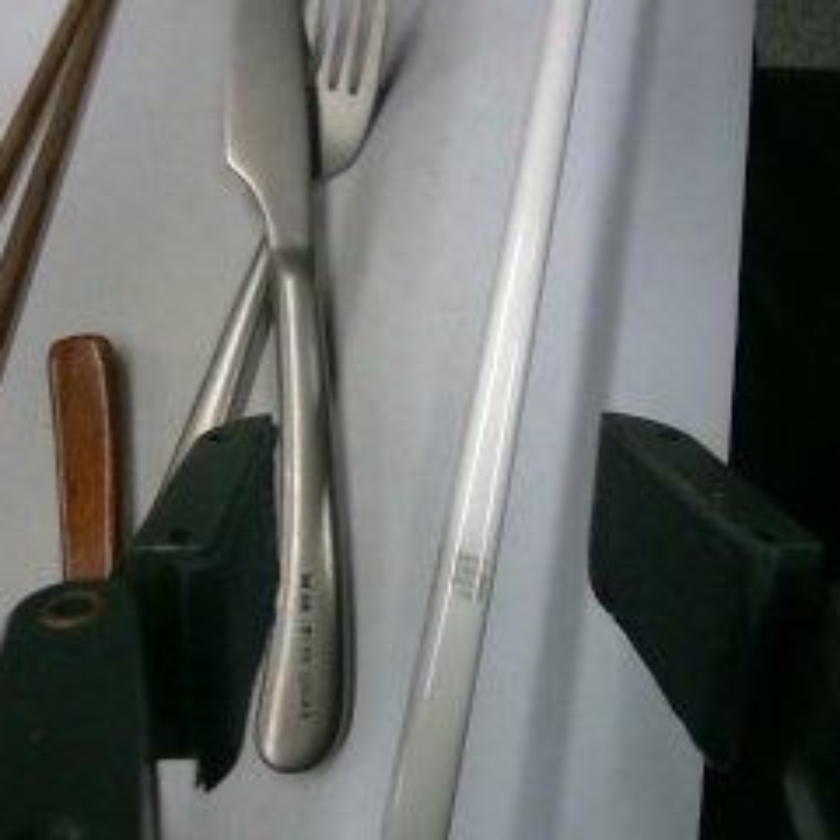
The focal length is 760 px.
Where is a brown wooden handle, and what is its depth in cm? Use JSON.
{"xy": [82, 449], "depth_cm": 17.1}
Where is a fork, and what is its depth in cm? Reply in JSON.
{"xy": [344, 68], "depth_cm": 19.8}
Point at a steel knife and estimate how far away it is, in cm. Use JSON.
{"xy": [288, 369], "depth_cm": 17.3}
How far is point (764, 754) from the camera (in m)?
0.07
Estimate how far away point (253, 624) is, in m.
0.08
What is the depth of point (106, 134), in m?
0.20
